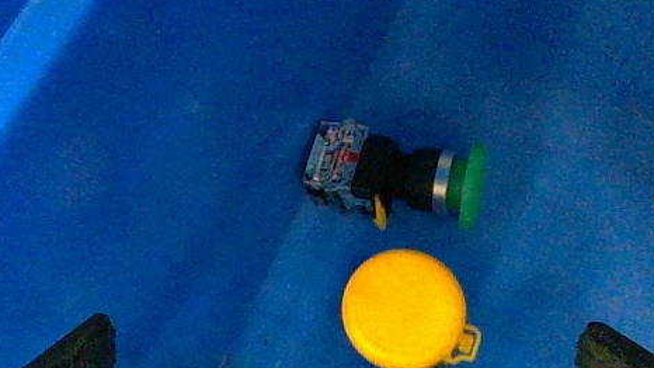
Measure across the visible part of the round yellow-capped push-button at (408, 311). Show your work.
True size ≈ 4.4 cm
Endpoints: (341, 311), (466, 311)
Size in the image = 466 - 341 = 125 px
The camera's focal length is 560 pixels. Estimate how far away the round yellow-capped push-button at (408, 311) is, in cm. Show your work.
Distance = focal length · true size / size in the image = 560 · 4.4 / 125 = 19.7 cm
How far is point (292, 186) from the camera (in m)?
0.270
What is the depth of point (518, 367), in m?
0.231
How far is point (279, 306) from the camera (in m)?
0.266
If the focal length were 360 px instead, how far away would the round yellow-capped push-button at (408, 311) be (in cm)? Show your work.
Distance = focal length · true size / size in the image = 360 · 4.4 / 125 = 12.7 cm
